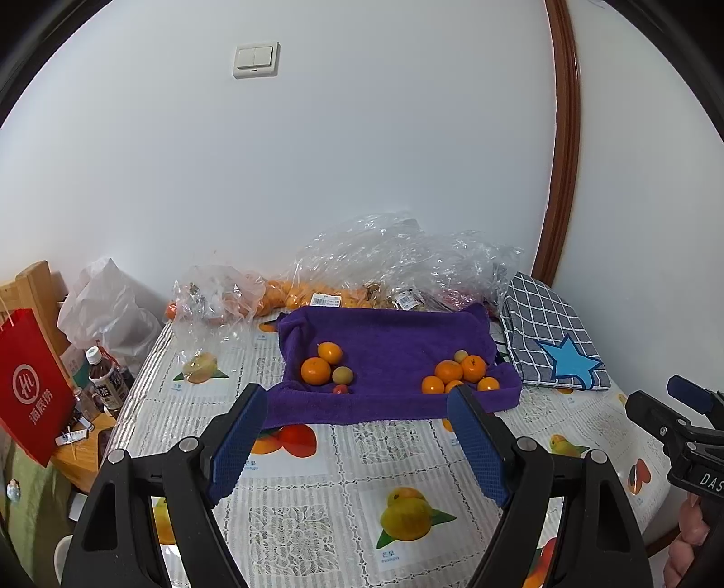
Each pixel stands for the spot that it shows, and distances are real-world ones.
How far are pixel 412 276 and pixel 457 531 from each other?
0.463 m

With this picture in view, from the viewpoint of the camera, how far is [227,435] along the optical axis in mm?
75

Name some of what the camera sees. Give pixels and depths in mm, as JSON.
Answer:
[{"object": "purple towel", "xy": [398, 344], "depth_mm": 468}]

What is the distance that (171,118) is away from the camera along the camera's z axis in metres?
0.370

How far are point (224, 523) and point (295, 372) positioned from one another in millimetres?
214

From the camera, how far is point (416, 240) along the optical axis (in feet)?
1.860

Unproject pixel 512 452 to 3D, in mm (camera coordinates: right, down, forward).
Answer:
(48, 43, 68)

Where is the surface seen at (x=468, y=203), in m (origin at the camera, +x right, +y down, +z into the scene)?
(0.267, -0.264, 0.599)

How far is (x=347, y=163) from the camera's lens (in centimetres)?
51.1

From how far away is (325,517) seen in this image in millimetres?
215

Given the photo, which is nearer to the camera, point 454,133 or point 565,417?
point 565,417

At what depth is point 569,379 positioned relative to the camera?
1.222 feet

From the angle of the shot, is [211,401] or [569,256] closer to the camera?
[211,401]

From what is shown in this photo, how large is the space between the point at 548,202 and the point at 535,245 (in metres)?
0.139

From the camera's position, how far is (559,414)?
0.335 metres

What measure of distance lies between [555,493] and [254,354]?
1.388 ft

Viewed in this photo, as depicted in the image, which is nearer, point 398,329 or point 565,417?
point 565,417

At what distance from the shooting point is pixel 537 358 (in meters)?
0.423
